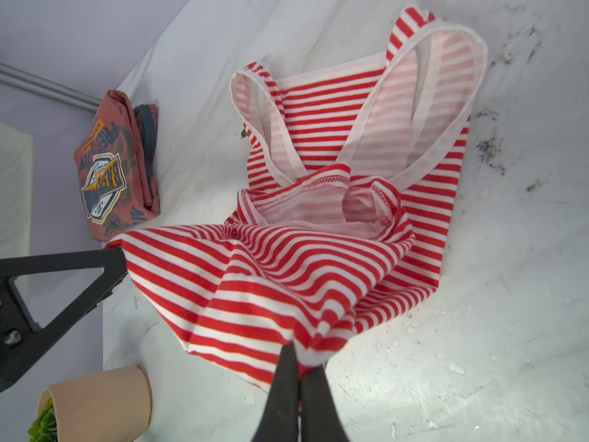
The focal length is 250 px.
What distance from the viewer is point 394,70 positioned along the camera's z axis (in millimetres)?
193

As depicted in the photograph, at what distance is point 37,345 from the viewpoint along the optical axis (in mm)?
143

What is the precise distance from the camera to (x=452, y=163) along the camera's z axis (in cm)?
18.4

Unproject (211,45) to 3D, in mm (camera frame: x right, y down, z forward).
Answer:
(-129, -254, 377)

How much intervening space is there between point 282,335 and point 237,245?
7.5cm

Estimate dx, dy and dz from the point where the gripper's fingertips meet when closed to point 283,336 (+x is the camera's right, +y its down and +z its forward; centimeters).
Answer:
(-0.4, -0.6, 0.1)

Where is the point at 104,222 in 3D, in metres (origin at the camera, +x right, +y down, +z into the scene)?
(-0.359, 0.001, 0.473)

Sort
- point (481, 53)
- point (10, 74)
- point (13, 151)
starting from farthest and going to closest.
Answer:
point (10, 74)
point (13, 151)
point (481, 53)

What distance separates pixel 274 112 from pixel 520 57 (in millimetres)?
201

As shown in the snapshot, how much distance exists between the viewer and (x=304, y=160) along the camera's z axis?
0.258 m

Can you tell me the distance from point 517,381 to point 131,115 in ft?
1.947

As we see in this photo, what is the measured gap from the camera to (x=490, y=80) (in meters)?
0.178

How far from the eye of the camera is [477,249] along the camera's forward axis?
7.09 inches

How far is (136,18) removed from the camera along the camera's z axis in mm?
468

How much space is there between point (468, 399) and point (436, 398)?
2.2 cm

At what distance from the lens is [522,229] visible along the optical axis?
16.6cm

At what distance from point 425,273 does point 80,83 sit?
83.3 cm

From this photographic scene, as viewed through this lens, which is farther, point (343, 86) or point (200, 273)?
point (343, 86)

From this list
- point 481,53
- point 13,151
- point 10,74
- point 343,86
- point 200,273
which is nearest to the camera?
point 200,273

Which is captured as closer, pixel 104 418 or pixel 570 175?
pixel 570 175

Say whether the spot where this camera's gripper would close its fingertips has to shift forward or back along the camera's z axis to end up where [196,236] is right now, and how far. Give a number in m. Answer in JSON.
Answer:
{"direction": "forward", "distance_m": 0.067}

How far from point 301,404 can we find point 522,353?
181 millimetres

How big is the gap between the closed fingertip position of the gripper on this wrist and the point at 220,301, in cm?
4.6

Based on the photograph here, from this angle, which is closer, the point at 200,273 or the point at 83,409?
the point at 200,273

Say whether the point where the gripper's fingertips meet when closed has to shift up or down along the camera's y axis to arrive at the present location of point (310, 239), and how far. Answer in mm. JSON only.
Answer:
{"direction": "up", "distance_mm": 37}

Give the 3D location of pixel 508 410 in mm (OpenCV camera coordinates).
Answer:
(144, 119, 168)

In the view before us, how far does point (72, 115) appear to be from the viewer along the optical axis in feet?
2.082
